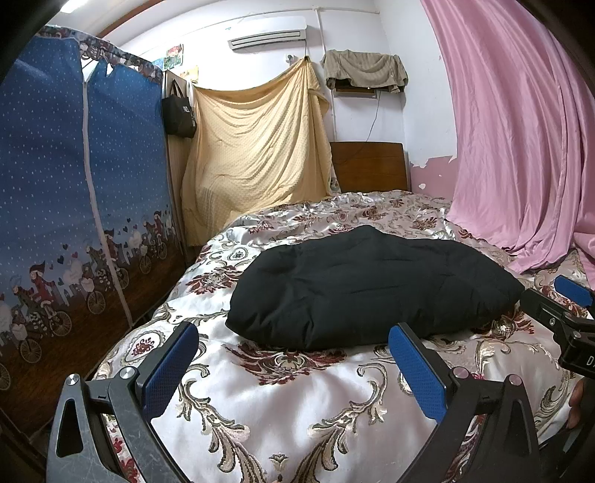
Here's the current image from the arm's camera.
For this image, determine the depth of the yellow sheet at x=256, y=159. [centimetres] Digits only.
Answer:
156.1
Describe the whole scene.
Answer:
A bed with a shiny floral cover fills the middle of a bedroom, and a puffy black item lies on it. A pink curtain hangs on the right, a yellow cloth hangs at the back, and a blue patterned fabric wardrobe stands on the left. An air conditioner is mounted on the white wall, and gripper jaws with blue pads show in the foreground.
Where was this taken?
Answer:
In a bedroom
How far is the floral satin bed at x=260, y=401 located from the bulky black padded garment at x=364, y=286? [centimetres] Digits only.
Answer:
21.7
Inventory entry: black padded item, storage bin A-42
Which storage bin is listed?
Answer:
The listed storage bin is A-42.
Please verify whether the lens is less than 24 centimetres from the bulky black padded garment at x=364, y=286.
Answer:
Nope.
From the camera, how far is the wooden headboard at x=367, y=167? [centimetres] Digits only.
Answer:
188.6
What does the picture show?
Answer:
A bulky black padded item lies on a bed with a shiny floral cover, with gripper jaws in the foreground.
